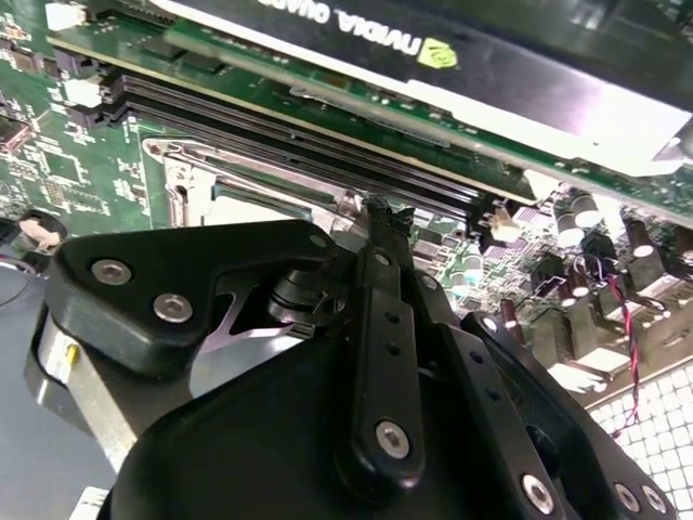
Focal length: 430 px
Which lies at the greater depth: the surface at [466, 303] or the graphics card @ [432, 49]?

the surface at [466, 303]

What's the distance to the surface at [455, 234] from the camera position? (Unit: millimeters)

roughly 176 mm

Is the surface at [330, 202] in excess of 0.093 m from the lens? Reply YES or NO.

YES

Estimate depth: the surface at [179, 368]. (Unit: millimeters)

roughly 72 mm

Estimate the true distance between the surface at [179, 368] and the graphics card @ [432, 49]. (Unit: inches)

roughly 2.5 in

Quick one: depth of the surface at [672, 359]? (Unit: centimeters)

roughly 15.6 cm

